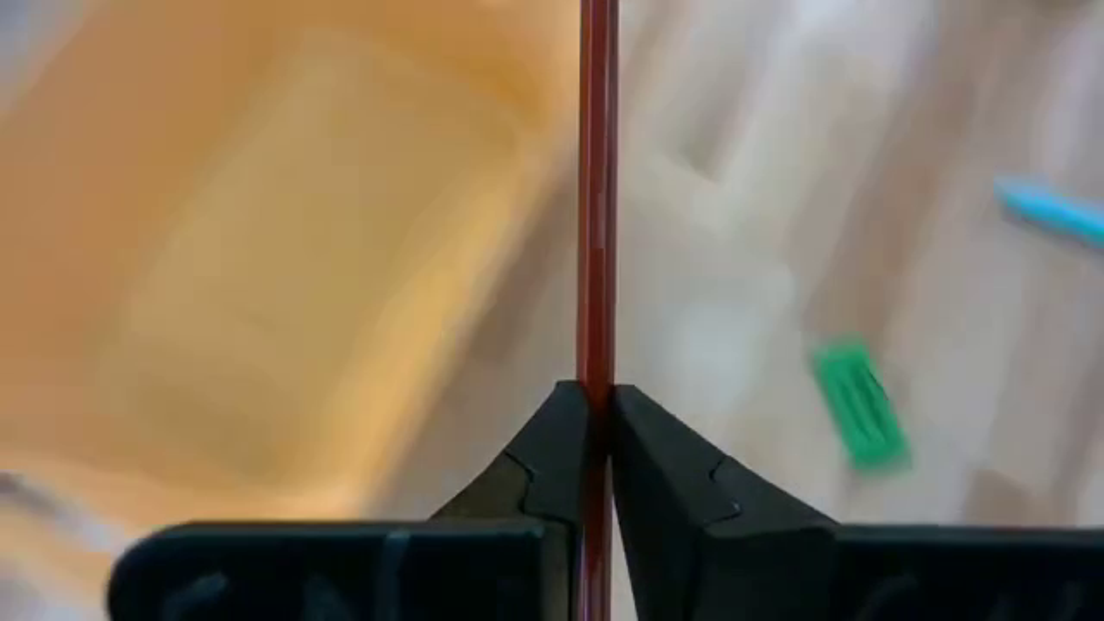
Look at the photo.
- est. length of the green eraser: 0.049 m
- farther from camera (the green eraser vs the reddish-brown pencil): the green eraser
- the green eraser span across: 0.021 m
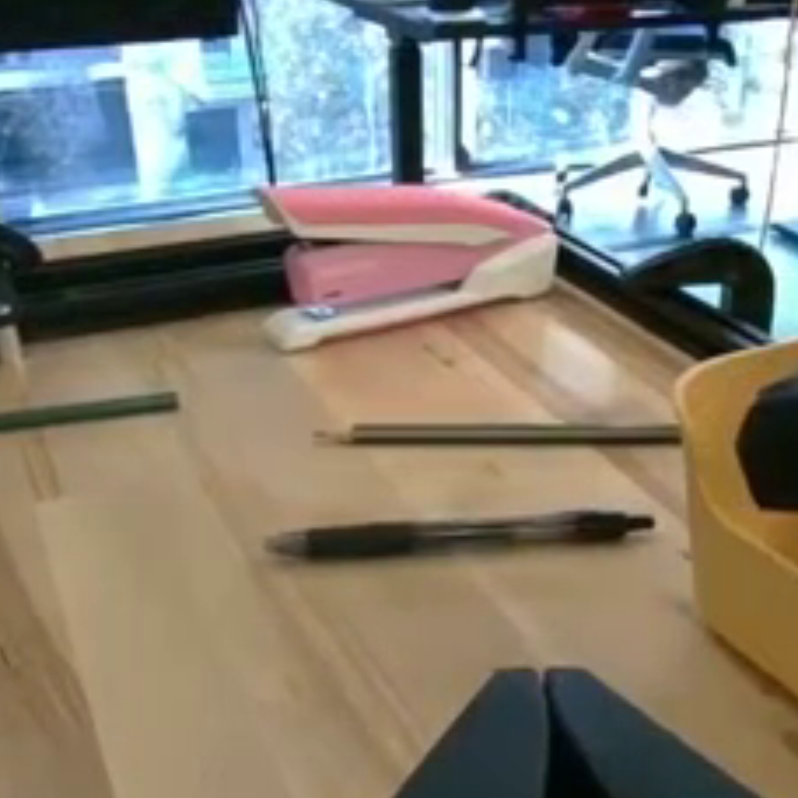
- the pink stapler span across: 0.068 m
